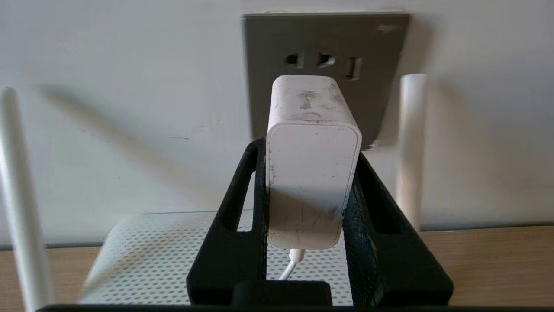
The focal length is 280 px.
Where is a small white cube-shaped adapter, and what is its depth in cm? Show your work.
Position in the image: (312, 173)
Endpoints: (266, 160), (355, 164)
Apparent size = √((355 - 266)² + (164 - 160)²) = 89 px
Actual size ≈ 3.0 cm
Distance from the camera = focal length · actual size / apparent size = 280 · 3.0 / 89 = 9.4 cm
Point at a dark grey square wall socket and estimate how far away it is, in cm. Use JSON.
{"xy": [325, 41], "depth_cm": 15.4}
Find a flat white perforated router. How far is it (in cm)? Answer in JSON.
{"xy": [143, 255], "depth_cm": 22.7}
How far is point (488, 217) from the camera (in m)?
0.284
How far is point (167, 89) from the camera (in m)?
0.178
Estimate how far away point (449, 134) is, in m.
0.216
